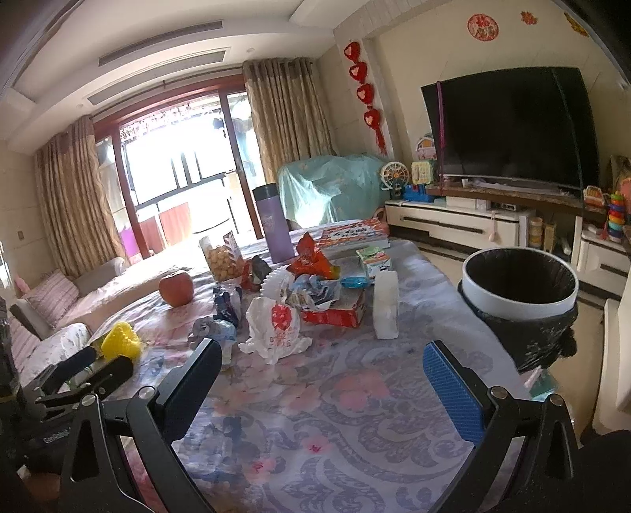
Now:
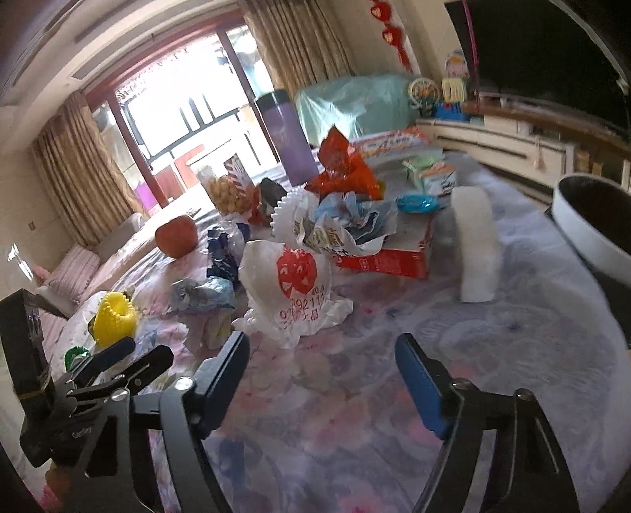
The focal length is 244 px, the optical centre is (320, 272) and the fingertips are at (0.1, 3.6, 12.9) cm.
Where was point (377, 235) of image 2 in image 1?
[327, 300]
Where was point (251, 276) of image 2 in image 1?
[255, 317]
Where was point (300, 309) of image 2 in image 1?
[281, 339]
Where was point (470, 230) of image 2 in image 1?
[380, 297]
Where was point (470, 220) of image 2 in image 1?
[382, 291]
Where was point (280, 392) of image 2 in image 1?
[265, 388]
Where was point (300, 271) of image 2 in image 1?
[282, 317]
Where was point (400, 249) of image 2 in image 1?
[341, 309]
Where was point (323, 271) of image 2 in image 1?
[295, 318]
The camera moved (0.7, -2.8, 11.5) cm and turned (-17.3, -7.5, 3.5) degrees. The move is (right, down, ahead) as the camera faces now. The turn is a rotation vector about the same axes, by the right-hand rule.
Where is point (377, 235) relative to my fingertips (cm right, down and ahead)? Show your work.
Match in image 1: (327, 300)
Lens distortion: small
Without the rotation = (327, 300) rotated by (17.3, 7.5, -3.5) degrees = (359, 224)
Shift in x = 359 - 377 = -18 px
Pixels from centre = 359 - 320 = 39 px
Depth = (focal length · move right - pixels from centre · move ahead) / shift = (244 · 0.7 - 39 · 11.5) / (-18) = (170.8 - 448.5) / (-18) = -277.7 / (-18) = 15.4 cm
Right of the camera = (x - centre x) · depth / focal length = (377 - 320) · 15.4 / 244 = 3.6 cm
Down from the camera = (y - centre y) · depth / focal length = (235 - 272) · 15.4 / 244 = -2.3 cm
Offset = (right, down, depth) - fingertips = (3.6, -2.3, 15.4) - (0.1, 3.6, 12.9) = (3.5, -5.9, 2.5) cm
Is that point where the fingertips would close? no
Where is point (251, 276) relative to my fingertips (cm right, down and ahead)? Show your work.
Match in image 1: (255, 317)
Lens distortion: small
Without the rotation = (255, 317) rotated by (17.3, 7.5, -3.5) degrees = (289, 245)
Shift in x = 289 - 251 = 38 px
Pixels from centre = 289 - 320 = -31 px
Depth = (focal length · move right - pixels from centre · move ahead) / shift = (244 · 0.7 - (-31) · 11.5) / 38 = (170.8 - (-356.5)) / 38 = 527.3 / 38 = 13.9 cm
Right of the camera ≈ -4.1 cm
Down from the camera ≈ 0.2 cm
Offset = (right, down, depth) - fingertips = (-4.1, 0.2, 13.9) - (0.1, 3.6, 12.9) = (-4.2, -3.4, 1.0) cm
Is that point where the fingertips would close? no
